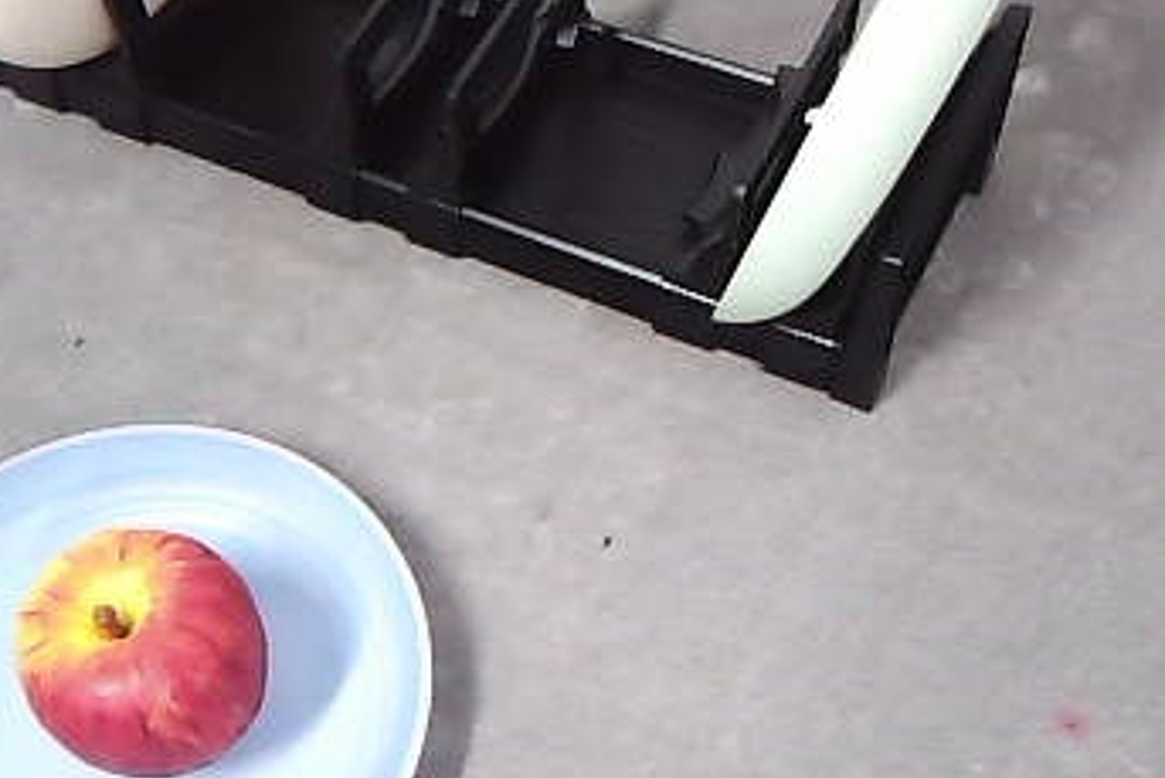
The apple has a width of 7.0 centimeters.
